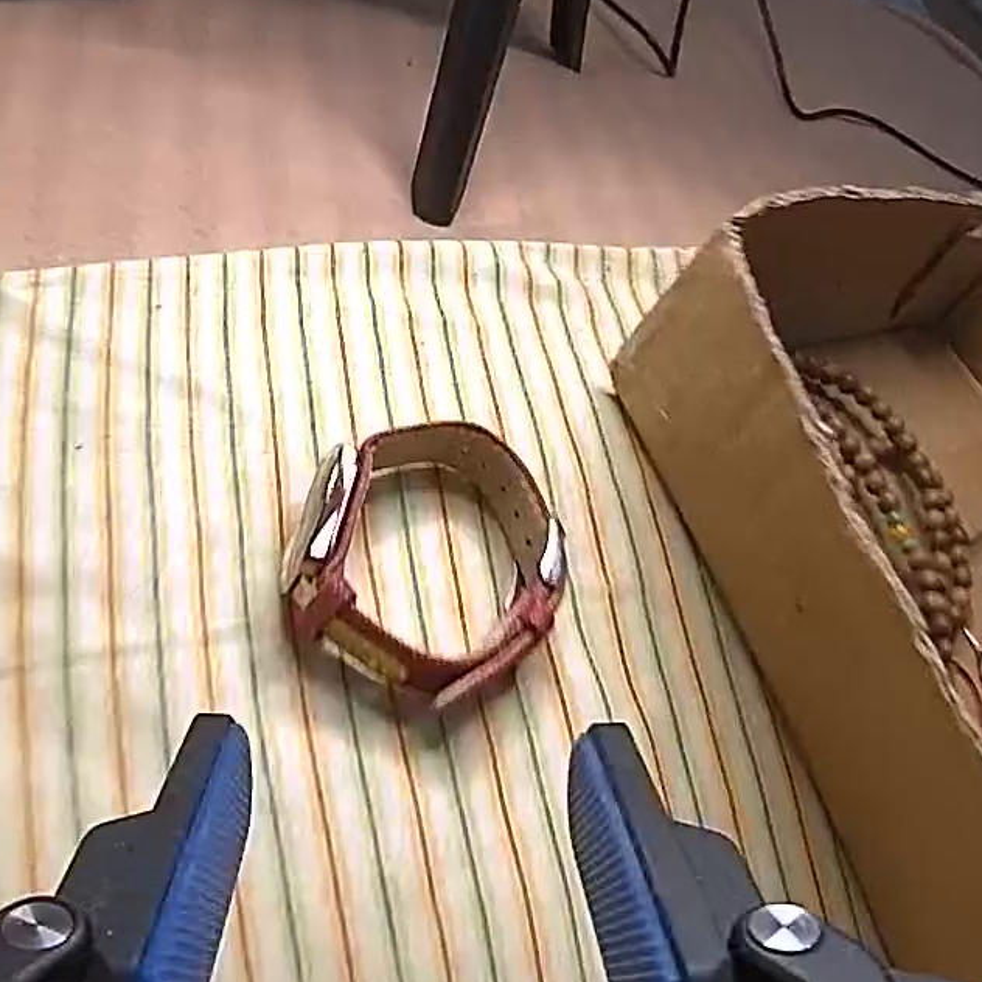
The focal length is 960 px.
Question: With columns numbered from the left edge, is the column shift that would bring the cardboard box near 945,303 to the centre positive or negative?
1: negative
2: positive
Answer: 1: negative

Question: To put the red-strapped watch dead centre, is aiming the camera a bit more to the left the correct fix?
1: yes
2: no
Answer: 1: yes

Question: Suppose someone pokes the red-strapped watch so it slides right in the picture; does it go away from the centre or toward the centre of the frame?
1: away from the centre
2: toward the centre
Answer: 2: toward the centre

